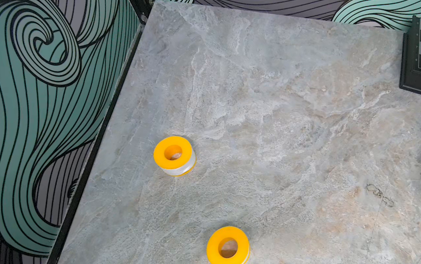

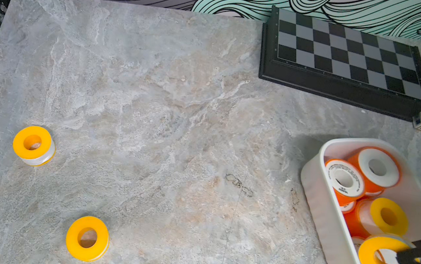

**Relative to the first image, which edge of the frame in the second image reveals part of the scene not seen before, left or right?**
right

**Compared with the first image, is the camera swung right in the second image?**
yes

